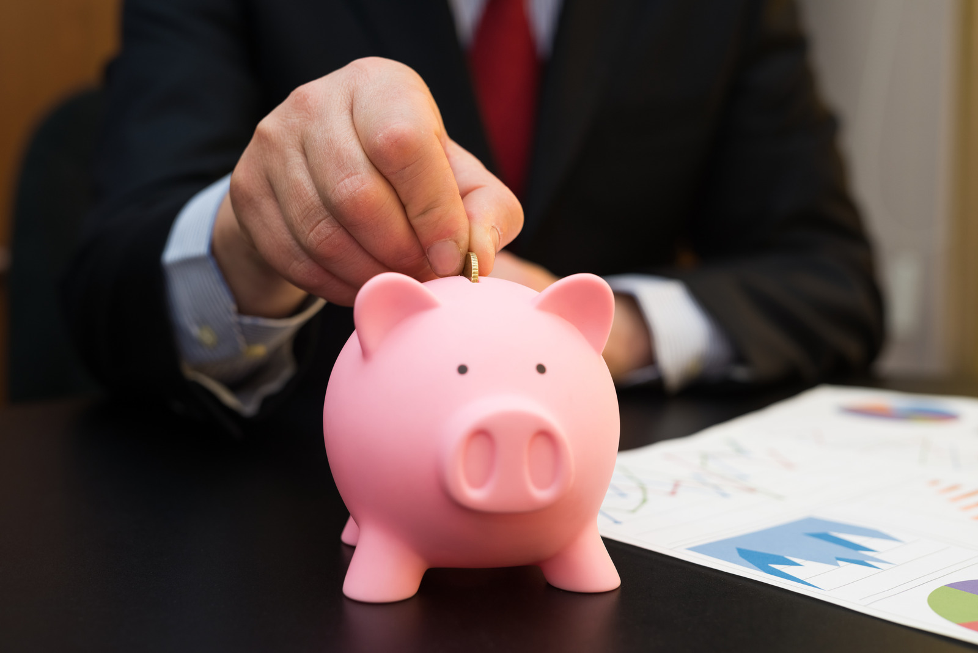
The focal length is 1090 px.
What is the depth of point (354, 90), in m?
0.467
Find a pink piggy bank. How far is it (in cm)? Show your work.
Location: (472, 431)
Edge pixels: (411, 595), (505, 282)
Apparent size = √((505 - 411)² + (595 - 282)²) = 327 px
True size ≈ 11.8 cm
Distance from the camera = focal length × true size / apparent size = 1090 × 11.8 / 327 = 39.3 cm
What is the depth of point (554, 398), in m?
0.389
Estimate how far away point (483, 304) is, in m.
0.403
